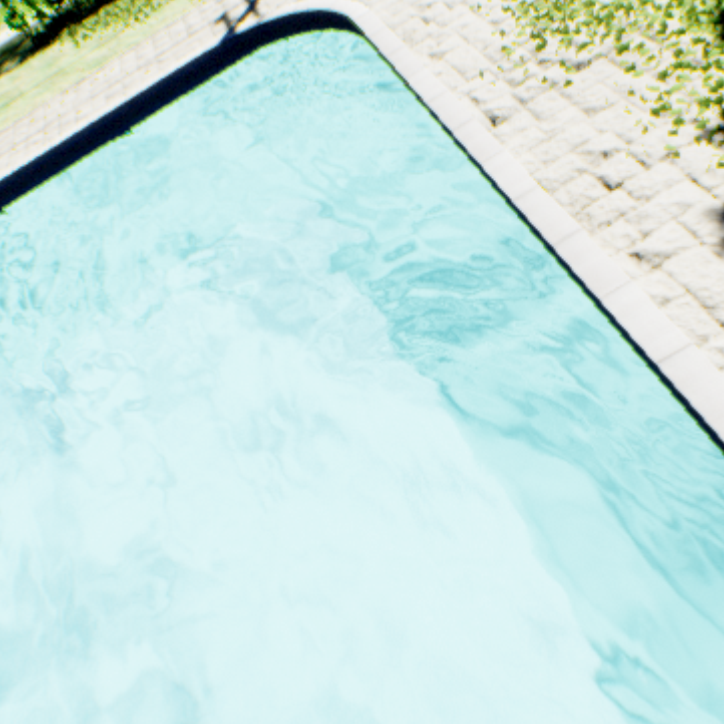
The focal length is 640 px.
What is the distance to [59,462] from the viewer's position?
12212 millimetres

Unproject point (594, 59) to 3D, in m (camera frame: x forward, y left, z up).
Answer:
(7.17, -2.64, 3.37)

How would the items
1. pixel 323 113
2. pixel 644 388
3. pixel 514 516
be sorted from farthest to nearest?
pixel 323 113
pixel 514 516
pixel 644 388

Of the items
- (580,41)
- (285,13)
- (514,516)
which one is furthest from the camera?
(285,13)

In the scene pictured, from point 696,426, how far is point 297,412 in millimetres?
6480

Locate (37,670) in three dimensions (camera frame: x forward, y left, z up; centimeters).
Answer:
(916, 432, -423)

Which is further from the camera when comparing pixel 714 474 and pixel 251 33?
pixel 251 33

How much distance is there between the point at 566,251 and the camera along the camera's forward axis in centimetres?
556

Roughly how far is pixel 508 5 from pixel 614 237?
494cm

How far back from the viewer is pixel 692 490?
5.62m

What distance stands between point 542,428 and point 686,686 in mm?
3290

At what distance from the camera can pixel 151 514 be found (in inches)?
398

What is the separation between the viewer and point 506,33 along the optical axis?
8.37m

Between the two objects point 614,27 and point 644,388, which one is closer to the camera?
point 644,388

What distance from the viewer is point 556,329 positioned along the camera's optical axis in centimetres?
817

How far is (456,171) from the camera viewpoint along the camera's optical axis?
30.0ft

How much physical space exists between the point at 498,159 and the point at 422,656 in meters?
5.30

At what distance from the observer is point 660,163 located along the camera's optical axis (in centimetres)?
573

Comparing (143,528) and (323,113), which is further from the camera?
(323,113)

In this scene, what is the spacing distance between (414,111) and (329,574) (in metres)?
6.79

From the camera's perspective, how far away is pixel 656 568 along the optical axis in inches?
230

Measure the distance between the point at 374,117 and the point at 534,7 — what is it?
4914mm

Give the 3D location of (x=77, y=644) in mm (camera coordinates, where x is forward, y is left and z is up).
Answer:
(9109, 3783, -3873)
